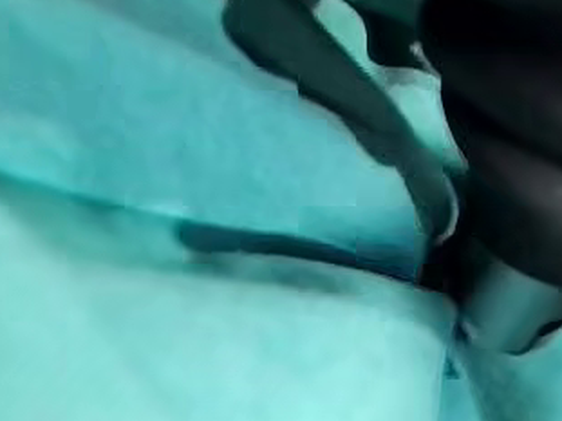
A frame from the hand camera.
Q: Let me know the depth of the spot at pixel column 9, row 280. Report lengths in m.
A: 0.074 meters
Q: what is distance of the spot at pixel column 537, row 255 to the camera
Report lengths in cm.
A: 8.5 centimeters
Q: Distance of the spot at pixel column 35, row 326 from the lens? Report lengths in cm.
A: 7.3 centimeters
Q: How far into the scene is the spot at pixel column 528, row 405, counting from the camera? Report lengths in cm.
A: 9.9 centimeters
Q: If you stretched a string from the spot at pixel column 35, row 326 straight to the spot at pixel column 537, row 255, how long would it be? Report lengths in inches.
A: 2.8 inches
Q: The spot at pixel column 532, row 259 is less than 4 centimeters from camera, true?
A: no
